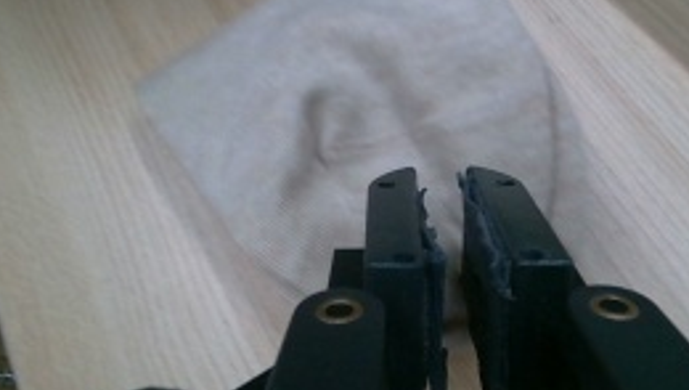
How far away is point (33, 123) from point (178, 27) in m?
0.048

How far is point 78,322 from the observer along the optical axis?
0.466ft

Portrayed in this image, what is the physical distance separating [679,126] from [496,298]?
0.310ft

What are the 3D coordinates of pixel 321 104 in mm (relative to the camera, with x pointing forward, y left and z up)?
(152, 6, 24)

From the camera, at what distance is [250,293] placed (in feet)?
0.449

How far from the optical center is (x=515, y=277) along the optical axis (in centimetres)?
6.6

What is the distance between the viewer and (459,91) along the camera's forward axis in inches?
5.59

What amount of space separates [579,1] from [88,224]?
5.59 inches

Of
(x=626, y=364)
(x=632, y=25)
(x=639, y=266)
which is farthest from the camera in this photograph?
(x=632, y=25)

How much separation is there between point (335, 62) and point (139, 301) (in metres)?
0.077

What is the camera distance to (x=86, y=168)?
0.158 meters

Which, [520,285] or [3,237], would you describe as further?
[3,237]

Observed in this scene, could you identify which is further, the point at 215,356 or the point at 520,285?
the point at 215,356

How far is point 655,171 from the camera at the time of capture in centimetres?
13.0

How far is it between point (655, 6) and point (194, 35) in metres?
0.129

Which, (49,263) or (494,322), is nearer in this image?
(494,322)

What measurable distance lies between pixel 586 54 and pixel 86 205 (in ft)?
0.444

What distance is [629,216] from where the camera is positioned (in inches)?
5.00

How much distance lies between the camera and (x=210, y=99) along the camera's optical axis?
0.524 ft

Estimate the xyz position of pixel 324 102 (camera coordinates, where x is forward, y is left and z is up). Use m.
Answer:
(0.152, 0.005, 0.024)

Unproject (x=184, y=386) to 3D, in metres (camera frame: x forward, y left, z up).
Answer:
(0.131, 0.035, -0.042)

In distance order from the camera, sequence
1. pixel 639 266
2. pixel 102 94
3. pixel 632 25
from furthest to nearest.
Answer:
pixel 102 94
pixel 632 25
pixel 639 266

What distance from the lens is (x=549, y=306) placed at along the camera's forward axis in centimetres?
6.6
